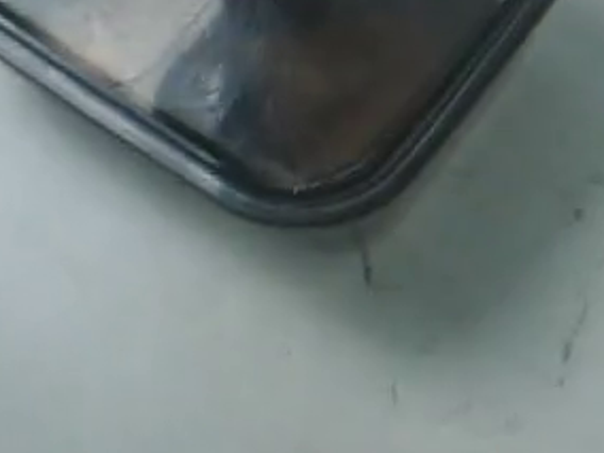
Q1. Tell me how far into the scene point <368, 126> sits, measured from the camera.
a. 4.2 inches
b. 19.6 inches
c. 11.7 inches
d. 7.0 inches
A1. c

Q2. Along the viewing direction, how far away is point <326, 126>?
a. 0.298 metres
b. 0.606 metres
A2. a

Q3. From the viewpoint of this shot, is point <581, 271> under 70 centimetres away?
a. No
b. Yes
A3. b

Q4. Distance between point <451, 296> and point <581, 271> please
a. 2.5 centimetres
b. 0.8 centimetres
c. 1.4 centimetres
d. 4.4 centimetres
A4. d

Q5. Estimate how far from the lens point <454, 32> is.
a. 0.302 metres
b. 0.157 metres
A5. a

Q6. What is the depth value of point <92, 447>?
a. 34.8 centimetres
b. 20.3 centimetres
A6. a

